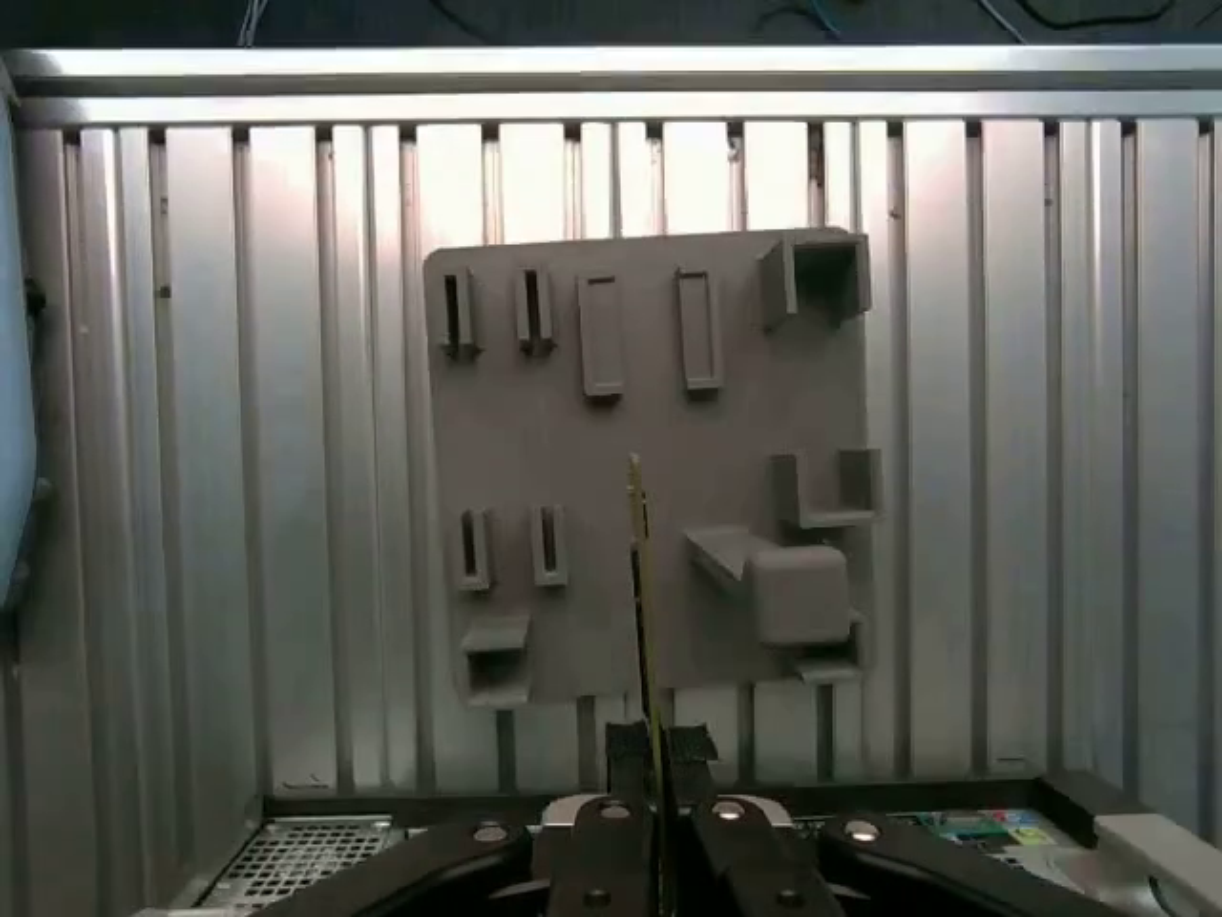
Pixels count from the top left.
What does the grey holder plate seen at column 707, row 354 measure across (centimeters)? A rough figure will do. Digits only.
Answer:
20
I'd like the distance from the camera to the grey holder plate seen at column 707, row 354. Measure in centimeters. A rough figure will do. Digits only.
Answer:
35
